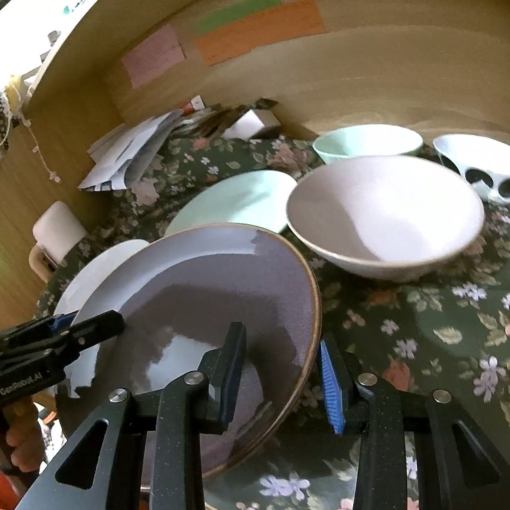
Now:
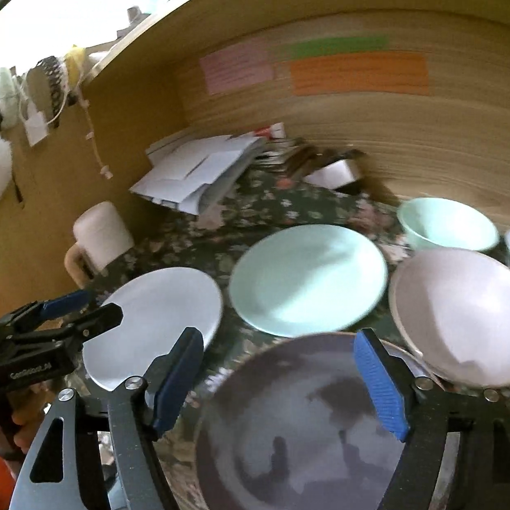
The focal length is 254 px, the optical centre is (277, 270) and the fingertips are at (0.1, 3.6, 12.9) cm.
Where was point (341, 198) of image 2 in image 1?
[255, 144]
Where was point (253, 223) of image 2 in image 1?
[183, 188]
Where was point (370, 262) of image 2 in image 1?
[287, 193]
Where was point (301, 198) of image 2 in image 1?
[218, 152]
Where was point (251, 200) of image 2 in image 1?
[175, 167]
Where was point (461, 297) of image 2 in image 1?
[377, 199]
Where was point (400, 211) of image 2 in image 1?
[315, 142]
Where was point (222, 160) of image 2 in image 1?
[143, 137]
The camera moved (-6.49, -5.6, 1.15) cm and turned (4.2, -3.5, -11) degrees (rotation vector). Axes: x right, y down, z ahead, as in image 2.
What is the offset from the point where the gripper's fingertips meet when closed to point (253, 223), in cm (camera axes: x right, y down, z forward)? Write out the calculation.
In image 1: (183, 188)
Lens distortion: too large to triangulate
Depth by eye ≈ 36.6 cm
Right of the camera = (x - centre x) × depth / focal length = (253 - 277) × 36.6 / 254 = -3.5 cm
Down from the camera = (y - centre y) × depth / focal length = (223 - 270) × 36.6 / 254 = -6.8 cm
Offset = (right, down, depth) - fingertips = (-3.5, -6.8, 36.6) - (0.1, 3.6, 12.9) = (-3.6, -10.4, 23.7) cm
Would the fingertips close on that exact spot? no
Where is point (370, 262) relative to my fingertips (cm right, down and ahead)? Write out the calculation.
In image 1: (287, 193)
Lens distortion: too large to triangulate
Depth by eye ≈ 28.9 cm
Right of the camera ≈ 11.1 cm
Down from the camera ≈ -0.9 cm
Offset = (right, down, depth) - fingertips = (11.1, -0.9, 28.9) - (0.1, 3.6, 12.9) = (11.0, -4.5, 16.0) cm
Would the fingertips close on that exact spot? no
